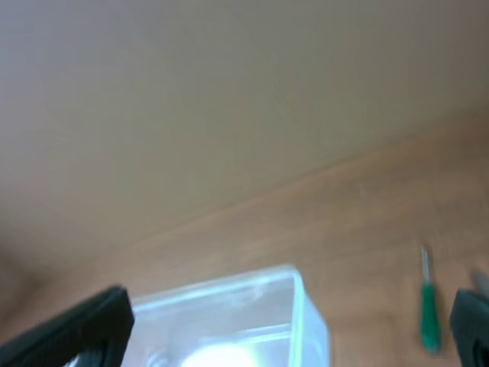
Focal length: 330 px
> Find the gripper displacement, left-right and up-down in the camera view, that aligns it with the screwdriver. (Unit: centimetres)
Right 13.2 cm, down 18.7 cm.
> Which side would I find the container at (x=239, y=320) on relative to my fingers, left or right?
Left.
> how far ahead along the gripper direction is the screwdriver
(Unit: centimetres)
Approx. 15.8 cm.
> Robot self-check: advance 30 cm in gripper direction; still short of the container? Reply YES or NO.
NO.
